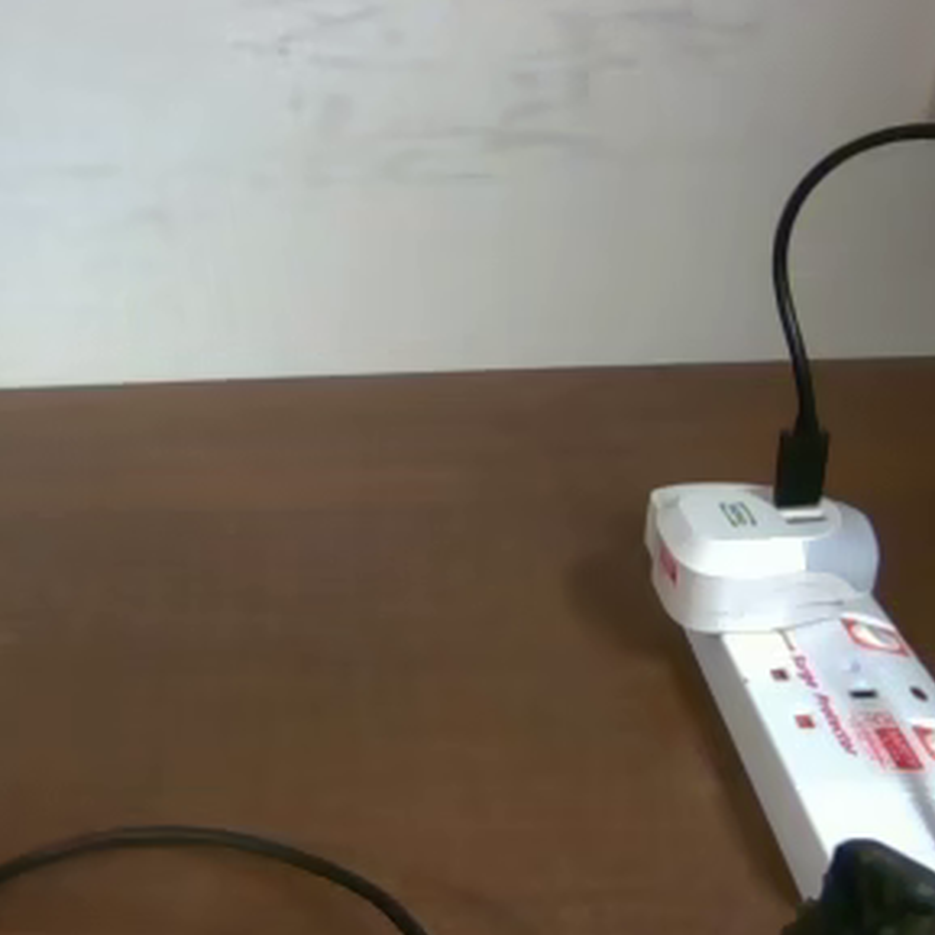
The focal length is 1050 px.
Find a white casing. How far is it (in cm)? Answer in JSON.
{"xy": [865, 758], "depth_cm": 30.5}
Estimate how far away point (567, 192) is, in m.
0.579
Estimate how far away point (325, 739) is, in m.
0.357
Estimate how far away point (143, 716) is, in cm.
37.0
